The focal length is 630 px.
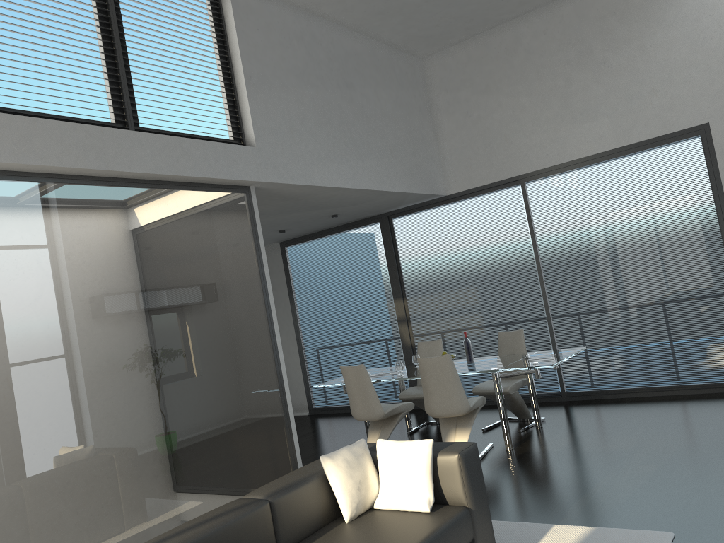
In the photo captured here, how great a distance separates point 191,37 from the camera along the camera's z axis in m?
5.19

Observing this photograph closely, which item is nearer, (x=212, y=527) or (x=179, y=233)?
(x=212, y=527)

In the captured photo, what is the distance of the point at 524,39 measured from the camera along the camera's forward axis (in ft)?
24.0

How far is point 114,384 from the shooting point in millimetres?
4095

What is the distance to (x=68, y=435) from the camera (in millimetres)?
3805

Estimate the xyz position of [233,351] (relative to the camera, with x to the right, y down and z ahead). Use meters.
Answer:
(-1.01, 0.63, 4.95)

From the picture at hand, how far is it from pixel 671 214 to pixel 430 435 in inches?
135

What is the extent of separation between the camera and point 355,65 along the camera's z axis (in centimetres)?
681

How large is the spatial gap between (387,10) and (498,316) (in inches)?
149

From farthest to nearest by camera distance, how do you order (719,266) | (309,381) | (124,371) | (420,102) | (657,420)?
(309,381) → (420,102) → (719,266) → (657,420) → (124,371)

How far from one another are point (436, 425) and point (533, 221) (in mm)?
2636

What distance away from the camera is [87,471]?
12.7 ft

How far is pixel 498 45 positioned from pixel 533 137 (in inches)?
47.5

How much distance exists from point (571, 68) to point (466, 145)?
1.49 m

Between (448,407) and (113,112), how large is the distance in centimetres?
362

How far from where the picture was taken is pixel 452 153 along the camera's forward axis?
26.0ft

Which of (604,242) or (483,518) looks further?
(604,242)

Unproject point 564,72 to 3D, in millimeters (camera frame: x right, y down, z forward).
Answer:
(2282, -2242, 7063)

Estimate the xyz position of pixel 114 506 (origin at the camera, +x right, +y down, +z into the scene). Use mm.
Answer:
(-1563, 1483, 3955)

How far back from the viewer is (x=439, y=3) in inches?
261

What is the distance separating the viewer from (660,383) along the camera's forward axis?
668 centimetres

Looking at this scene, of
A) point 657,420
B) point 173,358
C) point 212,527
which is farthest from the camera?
point 657,420

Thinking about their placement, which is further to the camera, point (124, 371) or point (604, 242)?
point (604, 242)
